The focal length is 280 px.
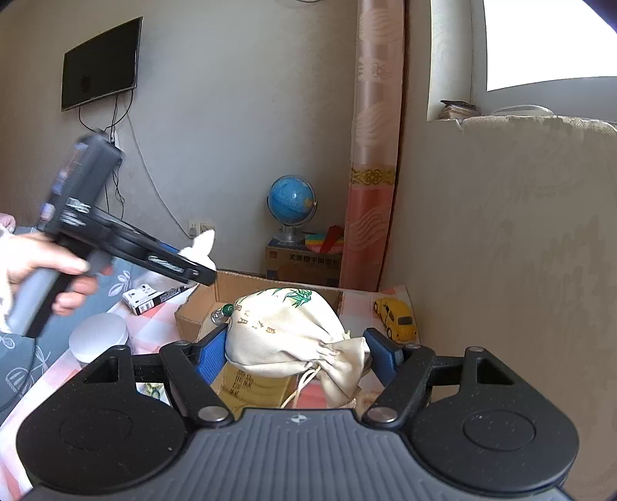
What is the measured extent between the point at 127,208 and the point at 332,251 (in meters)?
1.264

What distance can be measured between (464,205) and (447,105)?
29.3 cm

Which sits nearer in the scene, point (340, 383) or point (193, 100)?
point (340, 383)

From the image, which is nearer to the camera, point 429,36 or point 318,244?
point 429,36

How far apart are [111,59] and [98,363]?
172.0 cm

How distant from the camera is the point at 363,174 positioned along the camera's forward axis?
0.833 metres

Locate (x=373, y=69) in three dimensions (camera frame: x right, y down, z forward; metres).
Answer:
(0.216, -0.572, 0.687)

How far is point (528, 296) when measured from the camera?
17.4 centimetres

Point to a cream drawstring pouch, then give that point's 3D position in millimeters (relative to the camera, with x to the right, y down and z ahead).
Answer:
(285, 331), at (-6, 30, 126)

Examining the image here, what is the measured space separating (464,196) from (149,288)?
1.876ft

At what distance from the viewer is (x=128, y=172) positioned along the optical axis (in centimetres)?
139.8

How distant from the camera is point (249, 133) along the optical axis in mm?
1229

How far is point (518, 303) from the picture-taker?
7.38 inches

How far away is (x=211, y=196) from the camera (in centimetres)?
139.7

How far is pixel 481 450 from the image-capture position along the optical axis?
0.126ft

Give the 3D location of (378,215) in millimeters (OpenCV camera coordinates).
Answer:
(255, -155, 894)

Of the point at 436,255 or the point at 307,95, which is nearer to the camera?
the point at 436,255

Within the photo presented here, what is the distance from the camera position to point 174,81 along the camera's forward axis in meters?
1.139
